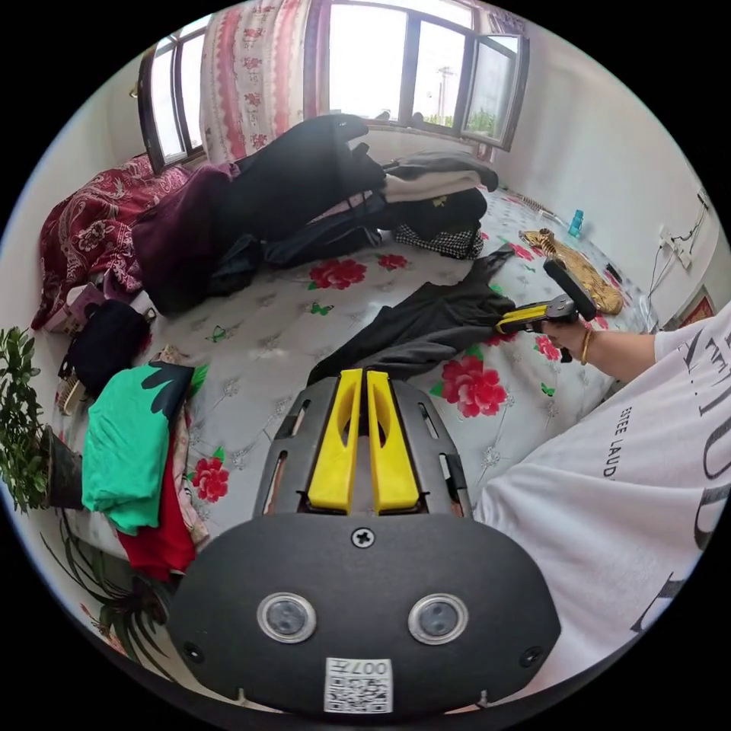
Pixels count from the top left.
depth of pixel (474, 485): 265 mm
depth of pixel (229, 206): 306 mm
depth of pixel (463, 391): 339 mm
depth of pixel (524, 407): 324 mm
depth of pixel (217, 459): 278 mm
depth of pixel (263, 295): 455 mm
